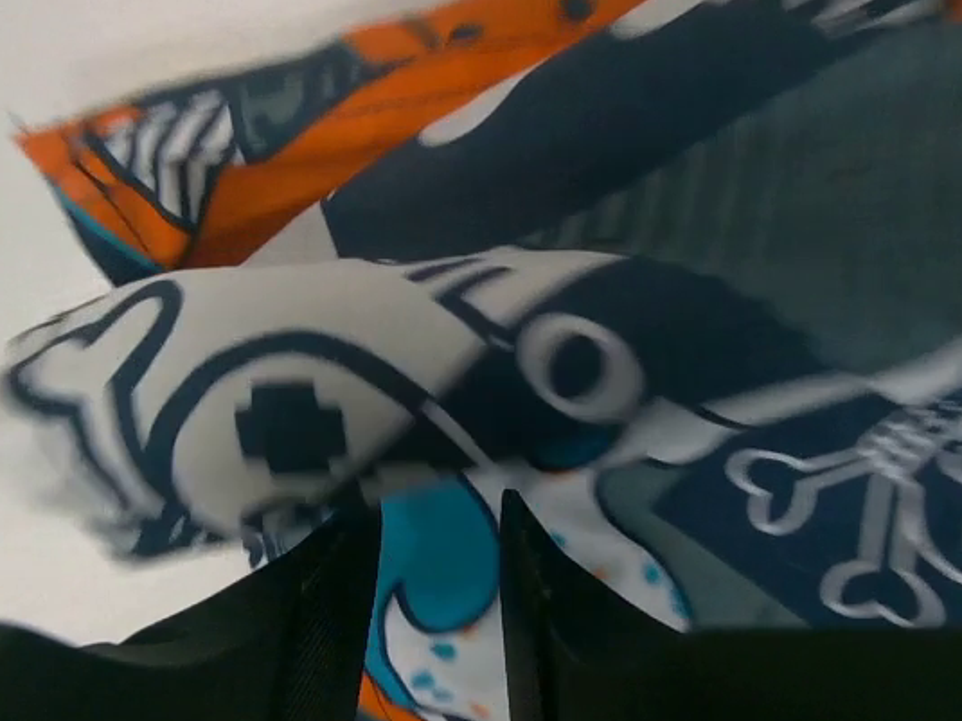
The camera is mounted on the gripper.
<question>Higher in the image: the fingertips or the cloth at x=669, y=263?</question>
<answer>the cloth at x=669, y=263</answer>
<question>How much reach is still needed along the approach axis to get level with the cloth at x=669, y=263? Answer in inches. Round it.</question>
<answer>1 inch</answer>
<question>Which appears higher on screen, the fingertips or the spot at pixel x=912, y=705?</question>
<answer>the fingertips</answer>
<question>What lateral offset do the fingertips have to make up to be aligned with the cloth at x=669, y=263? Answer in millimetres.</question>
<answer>44 millimetres right</answer>
